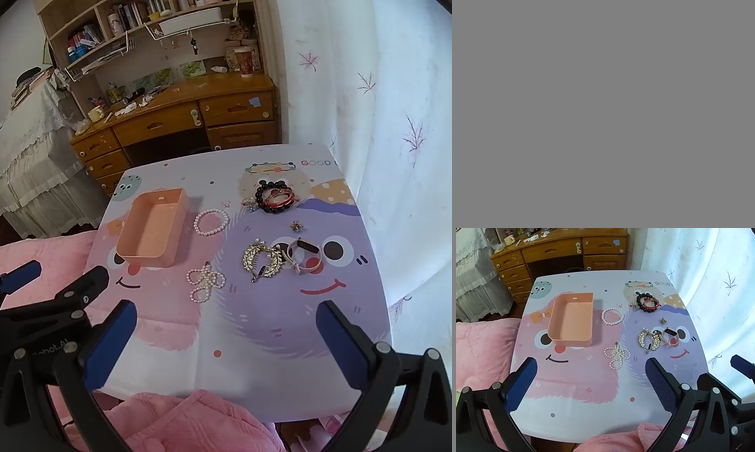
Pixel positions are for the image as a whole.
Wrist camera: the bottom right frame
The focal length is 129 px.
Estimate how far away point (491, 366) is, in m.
0.473
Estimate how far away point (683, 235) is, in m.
0.306
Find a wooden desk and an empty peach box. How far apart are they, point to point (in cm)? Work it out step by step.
Wooden desk: pixel (559, 250), depth ≈ 84.1 cm
Empty peach box: pixel (570, 319), depth ≈ 42.5 cm
Offset across the image ≈ 56.4 cm
Depth offset = 84.1 − 42.5 = 41.6 cm
Total distance = √(offset across the image² + depth offset²) = √(56.4² + 41.6²) = 70.1 cm
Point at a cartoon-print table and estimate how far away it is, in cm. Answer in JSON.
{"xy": [590, 389], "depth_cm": 30.1}
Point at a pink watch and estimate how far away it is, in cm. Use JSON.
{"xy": [671, 337], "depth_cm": 36.2}
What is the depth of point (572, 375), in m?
0.326
